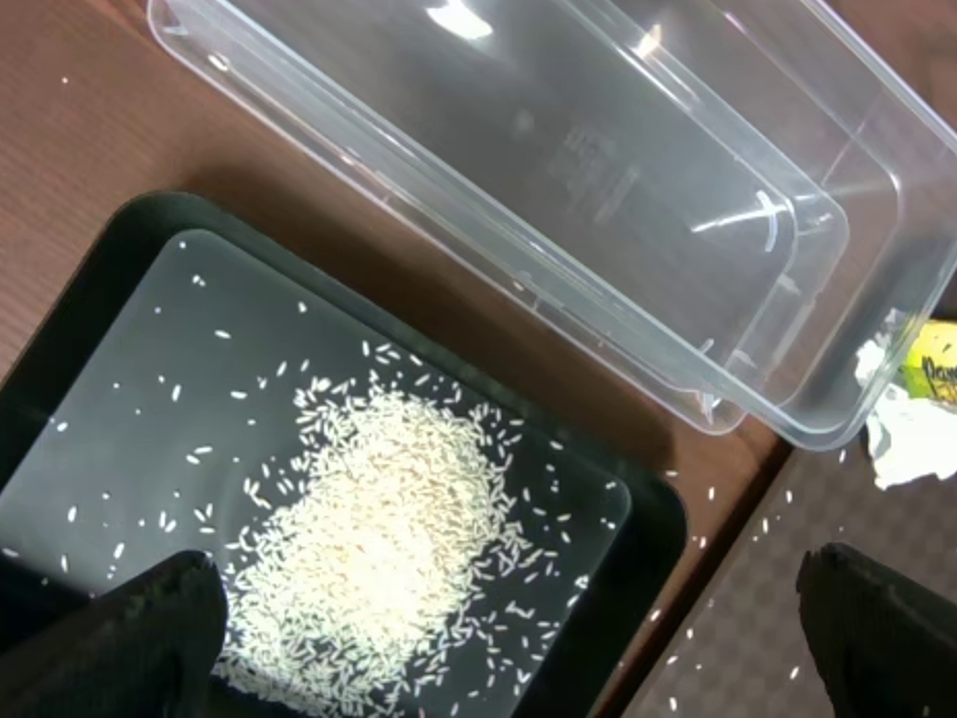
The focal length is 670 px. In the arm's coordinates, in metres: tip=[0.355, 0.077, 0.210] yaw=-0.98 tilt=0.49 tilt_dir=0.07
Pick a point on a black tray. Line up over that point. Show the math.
Black tray: pixel (81, 440)
Spot straight below the gripper: (380, 406)
Error right in the picture ≈ -0.122 m
Error up in the picture ≈ -0.012 m
Picture right, in the arm's axes = (cos(yaw), sin(yaw)) = (cos(-0.98), sin(-0.98)) = (0.557, -0.830)
Picture up, in the arm's axes = (-sin(yaw), cos(yaw)) = (0.830, 0.557)
Move = error right × picture right + error up × picture up = -0.122 × (0.557, -0.830) + (-0.012) × (0.830, 0.557) = (-0.078, 0.095) m
Target = tip + move = (0.355, 0.077) + (-0.078, 0.095) = (0.277, 0.172) m
Length of the move = √((-0.078)² + 0.095²) = 0.123 m
Lined up before the move (within 0.02 m)? 0.123 ≥ 0.02, so no
